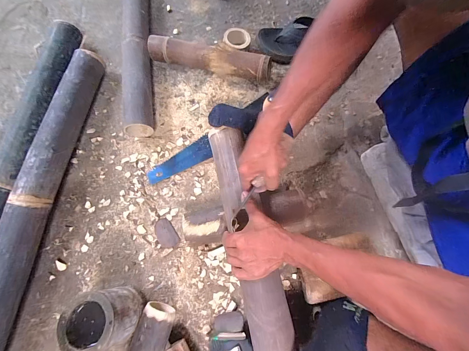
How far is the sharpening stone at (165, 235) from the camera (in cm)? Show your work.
Endpoints: (159, 219), (173, 247)
True size ≈ 7.6 cm
Size in pixels = √((173 − 159)² + (247 − 219)²) = 31 px
Focal length ≈ 240 px
Depth = focal length × true size / size in pixels = 240 × 7.6 / 31 = 58.8 cm
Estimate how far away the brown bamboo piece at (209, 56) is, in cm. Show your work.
Endpoints: (147, 46), (271, 70)
True size ≈ 36.2 cm
Size in pixels = √((271 − 147)² + (70 − 46)²) = 126 px
Depth = focal length × true size / size in pixels = 240 × 36.2 / 126 = 69.0 cm
